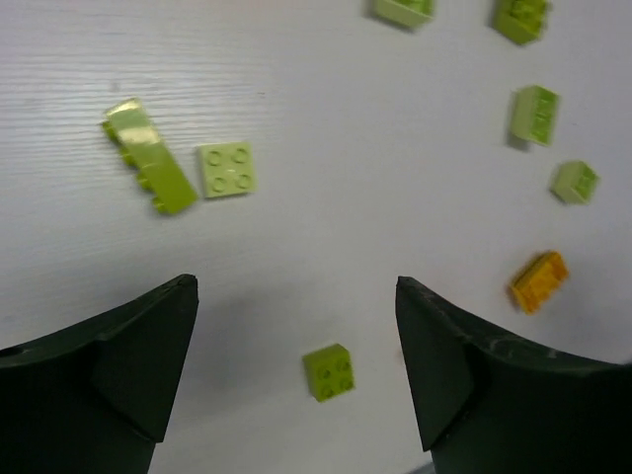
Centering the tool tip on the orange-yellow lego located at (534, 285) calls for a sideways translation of twenty-two centimetres right.
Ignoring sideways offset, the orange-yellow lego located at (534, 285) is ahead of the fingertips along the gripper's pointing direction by twelve centimetres.
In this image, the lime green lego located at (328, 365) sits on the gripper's right.
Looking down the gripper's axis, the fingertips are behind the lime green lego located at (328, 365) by three centimetres.
